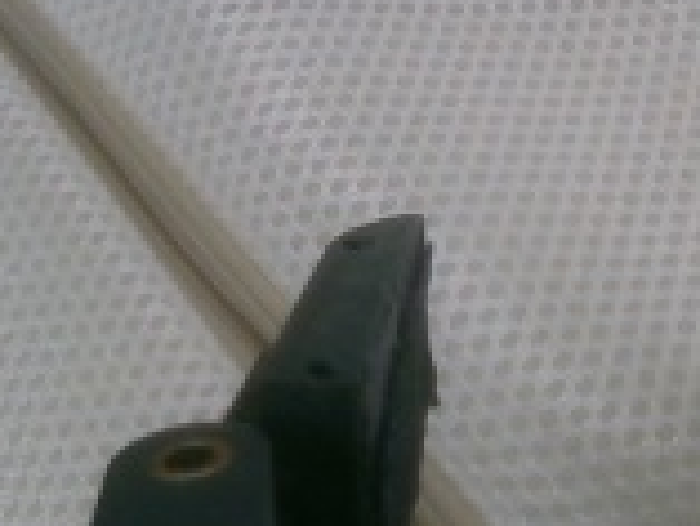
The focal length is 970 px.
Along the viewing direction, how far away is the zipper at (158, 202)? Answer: Around 0.201 meters.
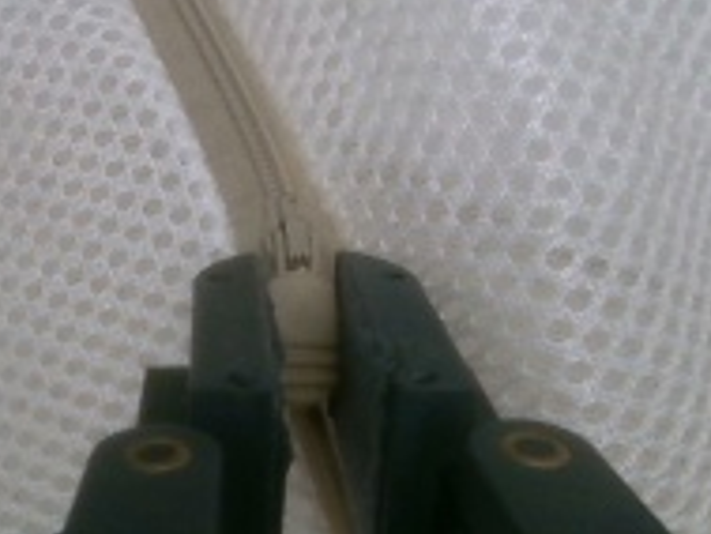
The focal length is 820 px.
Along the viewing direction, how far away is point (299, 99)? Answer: Around 0.115 meters.
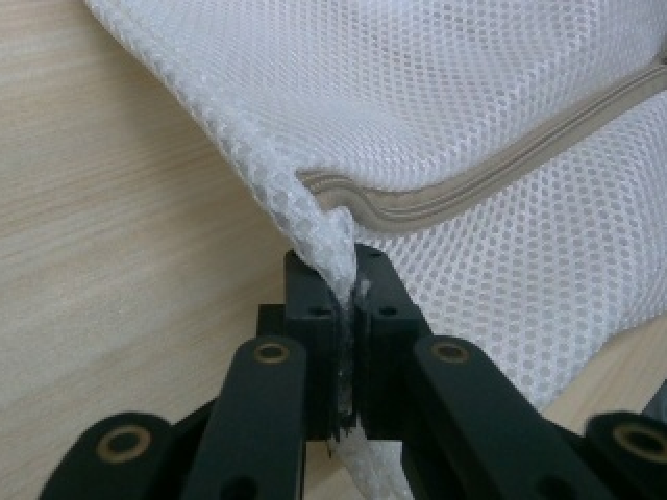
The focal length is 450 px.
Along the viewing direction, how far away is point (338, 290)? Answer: Around 0.088 meters.
